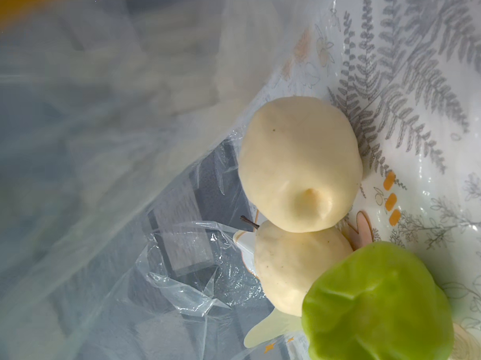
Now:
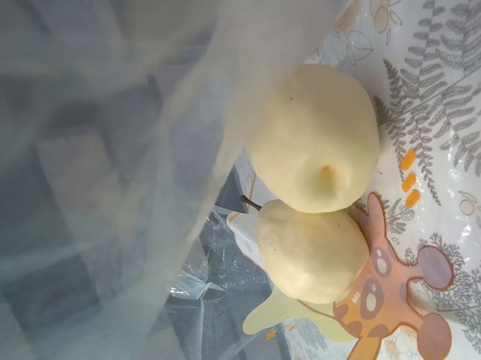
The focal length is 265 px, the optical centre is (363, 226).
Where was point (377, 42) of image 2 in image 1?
[322, 73]
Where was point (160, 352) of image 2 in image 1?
[167, 331]
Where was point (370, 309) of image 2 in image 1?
hidden
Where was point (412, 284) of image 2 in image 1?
hidden
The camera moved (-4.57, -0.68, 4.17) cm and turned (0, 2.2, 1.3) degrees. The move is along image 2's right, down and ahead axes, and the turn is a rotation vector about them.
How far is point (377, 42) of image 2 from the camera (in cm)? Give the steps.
Match in image 1: (322, 73)
Lens distortion: small, but non-square pixels can throw off triangulation
Estimated depth ≈ 14.3 cm
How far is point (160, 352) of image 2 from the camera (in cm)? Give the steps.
Match in image 1: (167, 331)
Lens distortion: small, but non-square pixels can throw off triangulation
Estimated depth ≈ 52.1 cm
